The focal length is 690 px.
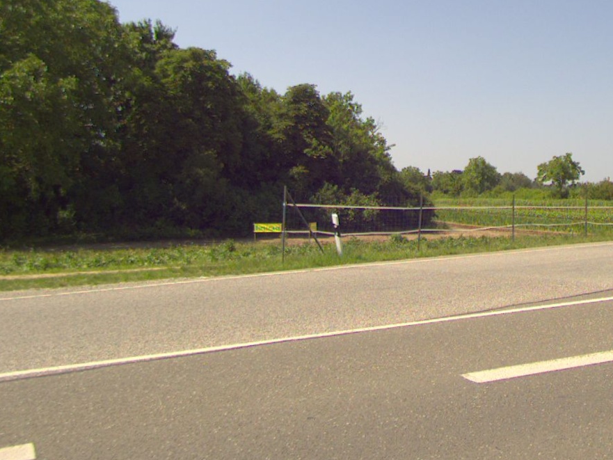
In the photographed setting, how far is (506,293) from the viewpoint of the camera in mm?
8552

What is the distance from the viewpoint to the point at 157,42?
53.0m

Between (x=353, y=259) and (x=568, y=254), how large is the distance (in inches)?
183

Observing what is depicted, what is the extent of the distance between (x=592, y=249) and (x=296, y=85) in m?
38.1

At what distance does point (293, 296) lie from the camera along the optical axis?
9.08 meters

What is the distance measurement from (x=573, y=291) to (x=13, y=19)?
36527 millimetres

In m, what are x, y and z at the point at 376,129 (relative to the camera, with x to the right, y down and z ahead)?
(5.68, -7.78, 54.50)

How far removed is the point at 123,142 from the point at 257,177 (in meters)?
11.2

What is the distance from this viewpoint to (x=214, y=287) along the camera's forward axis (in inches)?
399

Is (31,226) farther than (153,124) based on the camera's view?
No

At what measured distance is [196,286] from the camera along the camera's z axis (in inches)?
413

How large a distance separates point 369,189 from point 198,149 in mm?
12669

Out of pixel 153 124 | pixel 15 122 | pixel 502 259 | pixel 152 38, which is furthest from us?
pixel 152 38

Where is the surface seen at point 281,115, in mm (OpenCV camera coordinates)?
(-1715, -8020, 50315)

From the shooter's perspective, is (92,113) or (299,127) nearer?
(92,113)

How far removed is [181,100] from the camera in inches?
1768

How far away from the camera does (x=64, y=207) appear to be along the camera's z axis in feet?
138

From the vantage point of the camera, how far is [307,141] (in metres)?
50.8

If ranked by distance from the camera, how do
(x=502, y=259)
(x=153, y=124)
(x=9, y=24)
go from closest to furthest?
(x=502, y=259) < (x=9, y=24) < (x=153, y=124)

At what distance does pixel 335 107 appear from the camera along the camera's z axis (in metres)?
48.4

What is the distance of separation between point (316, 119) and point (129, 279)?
39.6 metres

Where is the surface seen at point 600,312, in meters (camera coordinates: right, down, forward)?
(3.25, 0.89, 7.31)
